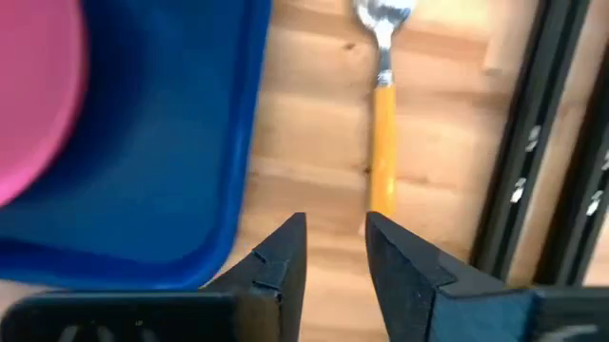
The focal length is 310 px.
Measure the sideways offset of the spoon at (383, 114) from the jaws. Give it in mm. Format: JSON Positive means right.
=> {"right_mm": 40}
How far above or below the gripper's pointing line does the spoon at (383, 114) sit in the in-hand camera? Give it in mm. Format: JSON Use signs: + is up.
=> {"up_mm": 18}
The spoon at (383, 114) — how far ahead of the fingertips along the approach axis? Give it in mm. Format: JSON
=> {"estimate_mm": 121}
